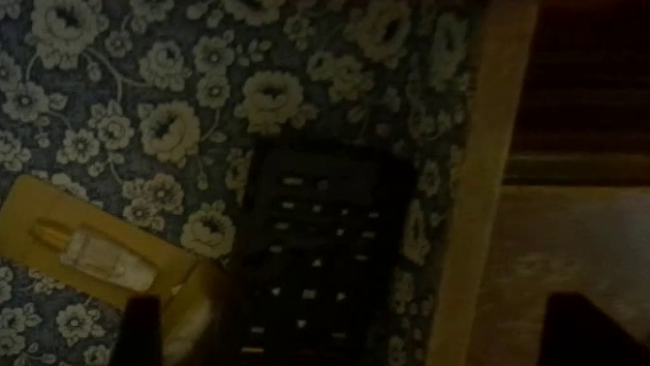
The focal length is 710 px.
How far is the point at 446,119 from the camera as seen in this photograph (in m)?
0.222

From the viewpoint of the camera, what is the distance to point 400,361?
0.256 m

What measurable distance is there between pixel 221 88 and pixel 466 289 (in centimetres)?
10.3

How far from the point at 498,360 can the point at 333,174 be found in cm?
17.1

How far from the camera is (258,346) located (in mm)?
257

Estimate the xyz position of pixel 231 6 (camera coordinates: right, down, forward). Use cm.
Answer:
(-3.0, -5.6, 23.0)

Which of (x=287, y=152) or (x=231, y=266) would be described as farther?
(x=231, y=266)

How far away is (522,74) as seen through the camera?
20.7 cm

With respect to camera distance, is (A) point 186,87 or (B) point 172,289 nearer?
(A) point 186,87

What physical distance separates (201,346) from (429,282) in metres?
0.091

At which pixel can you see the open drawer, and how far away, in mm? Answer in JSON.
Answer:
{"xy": [482, 198], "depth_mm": 218}

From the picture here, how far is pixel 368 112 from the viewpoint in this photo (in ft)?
0.842

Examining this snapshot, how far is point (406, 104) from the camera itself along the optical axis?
9.84 inches

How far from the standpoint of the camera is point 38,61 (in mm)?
219

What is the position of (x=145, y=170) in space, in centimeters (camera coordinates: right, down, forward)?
(-6.2, -0.4, 24.1)

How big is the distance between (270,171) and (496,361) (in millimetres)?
185

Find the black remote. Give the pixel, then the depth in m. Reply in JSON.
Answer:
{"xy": [320, 258], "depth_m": 0.249}

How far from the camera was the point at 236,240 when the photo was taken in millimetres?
250
